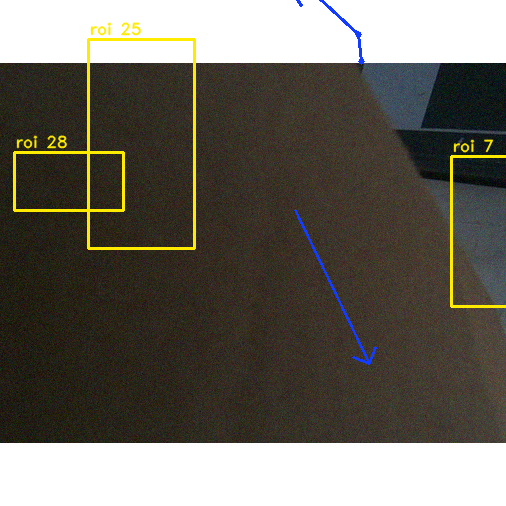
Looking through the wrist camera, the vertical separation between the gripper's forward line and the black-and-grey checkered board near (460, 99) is 7.6 cm up.
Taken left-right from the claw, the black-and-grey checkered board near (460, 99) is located 11.0 cm right.
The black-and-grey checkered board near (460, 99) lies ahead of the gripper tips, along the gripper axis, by 12.1 cm.
